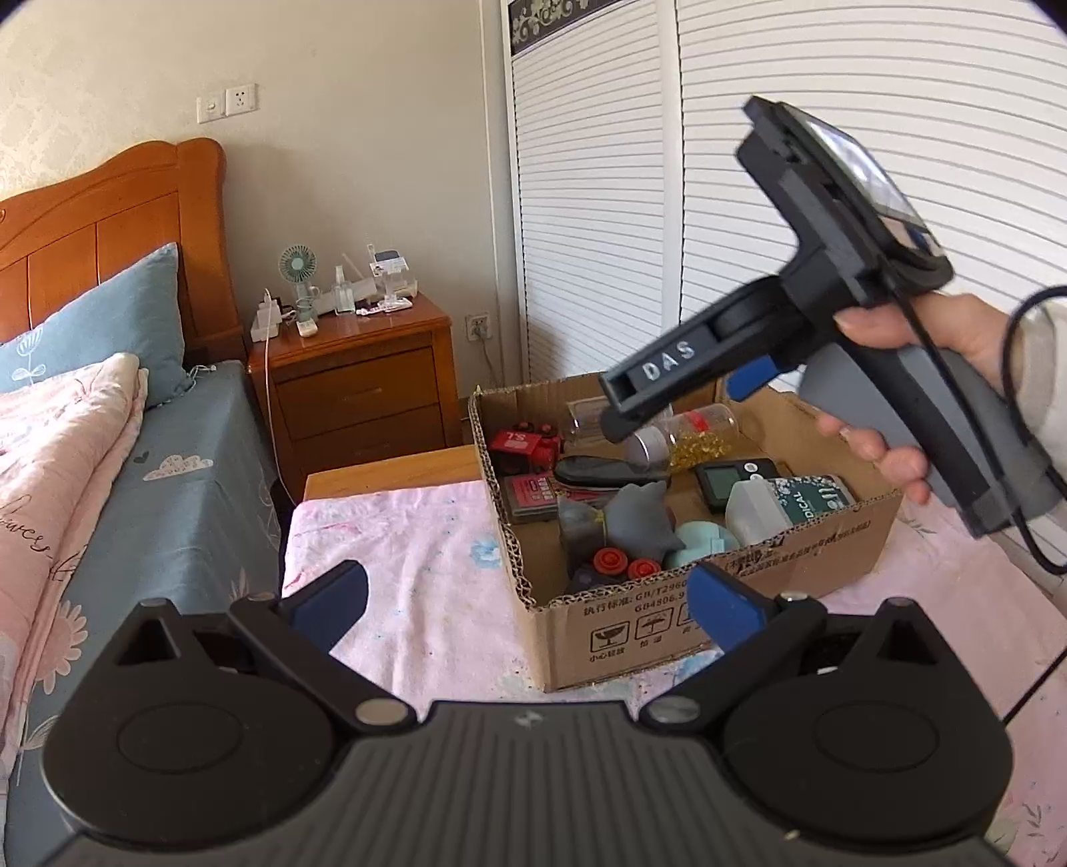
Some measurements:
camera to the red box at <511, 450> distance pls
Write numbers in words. Three hundred eighty-nine millimetres
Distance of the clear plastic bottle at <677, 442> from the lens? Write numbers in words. Three hundred seventy-three millimetres
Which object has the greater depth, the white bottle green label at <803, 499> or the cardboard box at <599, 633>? The white bottle green label
